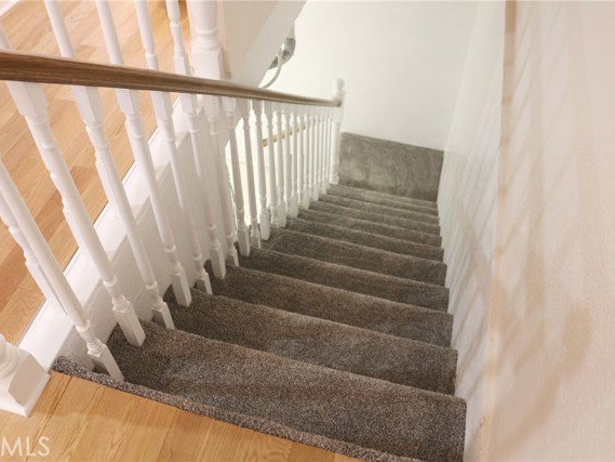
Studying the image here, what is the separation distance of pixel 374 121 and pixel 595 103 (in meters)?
4.52

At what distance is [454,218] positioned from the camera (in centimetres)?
316

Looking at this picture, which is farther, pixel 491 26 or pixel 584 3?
pixel 491 26

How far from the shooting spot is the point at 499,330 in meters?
1.51

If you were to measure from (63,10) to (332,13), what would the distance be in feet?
10.1

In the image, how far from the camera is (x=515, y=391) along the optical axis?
1.25m

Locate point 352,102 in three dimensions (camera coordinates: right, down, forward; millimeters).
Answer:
(480, -1363, 5489)

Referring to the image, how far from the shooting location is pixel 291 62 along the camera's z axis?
535 centimetres

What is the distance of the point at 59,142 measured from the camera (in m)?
1.78

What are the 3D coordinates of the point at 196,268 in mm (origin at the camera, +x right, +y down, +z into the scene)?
(-426, 145, 1966)

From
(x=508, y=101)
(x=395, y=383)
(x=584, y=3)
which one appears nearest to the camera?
(x=584, y=3)

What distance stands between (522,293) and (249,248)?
1376 millimetres

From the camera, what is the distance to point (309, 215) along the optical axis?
3.60 metres

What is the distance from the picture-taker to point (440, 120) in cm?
536

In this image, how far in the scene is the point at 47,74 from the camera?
944 mm

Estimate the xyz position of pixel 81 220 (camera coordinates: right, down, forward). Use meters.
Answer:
(-0.53, -0.03, 1.19)

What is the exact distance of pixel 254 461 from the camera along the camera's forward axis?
1215 mm

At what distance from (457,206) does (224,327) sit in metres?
1.82

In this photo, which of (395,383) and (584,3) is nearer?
(584,3)

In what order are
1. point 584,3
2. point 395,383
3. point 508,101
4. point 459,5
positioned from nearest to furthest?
point 584,3
point 395,383
point 508,101
point 459,5

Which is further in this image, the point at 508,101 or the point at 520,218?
the point at 508,101

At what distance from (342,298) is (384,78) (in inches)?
141

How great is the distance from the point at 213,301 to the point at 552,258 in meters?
1.19
